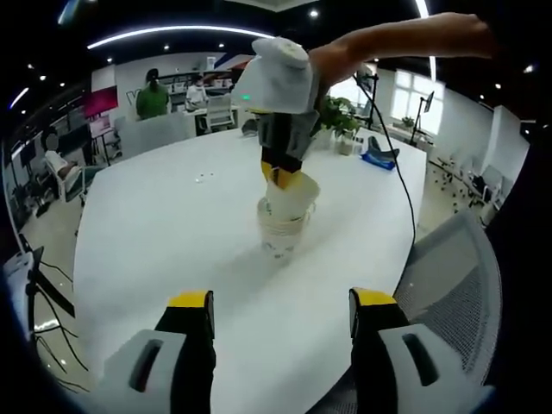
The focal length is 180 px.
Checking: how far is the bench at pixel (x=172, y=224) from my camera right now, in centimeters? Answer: It's 37cm away.
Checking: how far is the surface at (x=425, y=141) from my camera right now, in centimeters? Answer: It's 234cm away.
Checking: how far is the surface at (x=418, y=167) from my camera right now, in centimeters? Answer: It's 87cm away.
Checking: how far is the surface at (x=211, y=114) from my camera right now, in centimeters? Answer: It's 243cm away.
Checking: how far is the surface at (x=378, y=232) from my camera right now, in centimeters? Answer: It's 39cm away.
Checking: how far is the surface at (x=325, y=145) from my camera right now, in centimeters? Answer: It's 90cm away.
